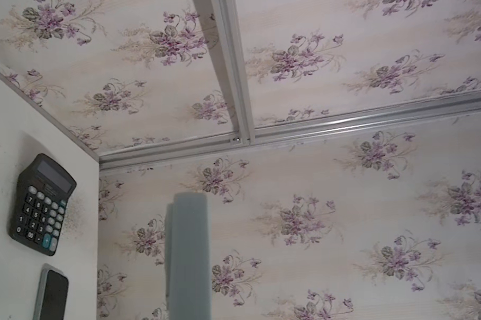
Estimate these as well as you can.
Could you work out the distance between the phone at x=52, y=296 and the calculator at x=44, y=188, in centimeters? 18.1 centimeters.
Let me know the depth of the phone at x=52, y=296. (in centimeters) 64.2 centimeters.
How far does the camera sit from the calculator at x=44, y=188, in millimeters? 629 millimeters.
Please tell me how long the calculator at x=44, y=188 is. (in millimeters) 148 millimeters.
